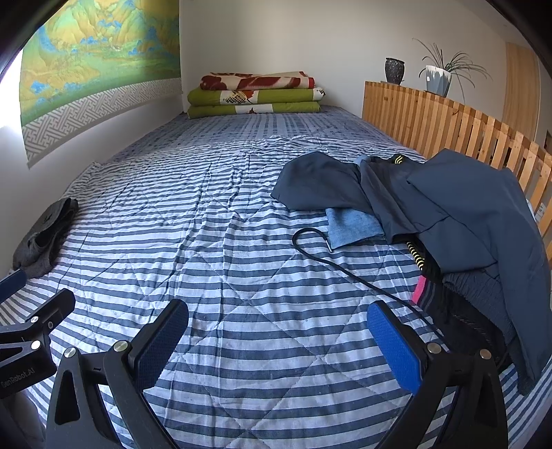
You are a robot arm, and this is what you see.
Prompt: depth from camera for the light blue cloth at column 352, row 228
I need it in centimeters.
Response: 27.8 centimeters

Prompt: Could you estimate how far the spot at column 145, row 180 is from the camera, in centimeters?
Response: 48.7 centimeters

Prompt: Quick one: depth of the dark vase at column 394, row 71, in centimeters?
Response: 72.9 centimeters

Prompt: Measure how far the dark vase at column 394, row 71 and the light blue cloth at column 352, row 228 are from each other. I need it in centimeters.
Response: 109.6 centimeters

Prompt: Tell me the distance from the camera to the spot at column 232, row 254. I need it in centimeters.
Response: 28.0 centimeters

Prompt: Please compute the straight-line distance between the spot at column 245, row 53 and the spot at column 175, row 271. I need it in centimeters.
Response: 163.3 centimeters

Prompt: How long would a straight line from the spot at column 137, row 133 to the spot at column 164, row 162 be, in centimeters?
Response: 66.4 centimeters

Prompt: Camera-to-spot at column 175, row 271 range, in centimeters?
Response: 26.0 centimeters

